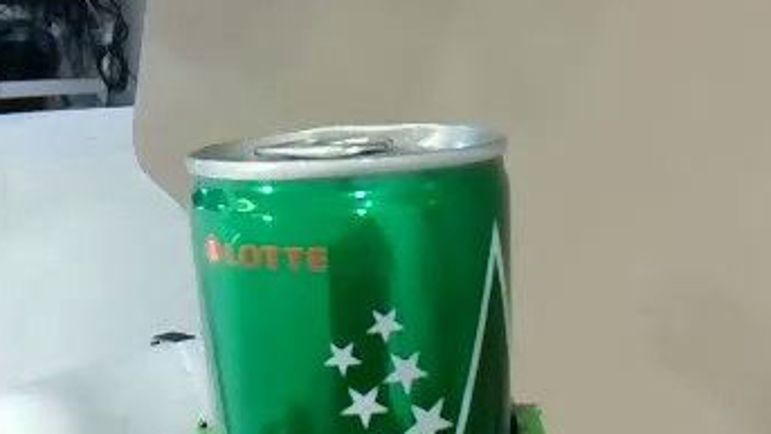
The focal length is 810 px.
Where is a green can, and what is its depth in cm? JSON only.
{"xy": [351, 243], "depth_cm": 10.6}
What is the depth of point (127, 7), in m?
2.808
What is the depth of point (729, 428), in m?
0.389
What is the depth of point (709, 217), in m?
0.383
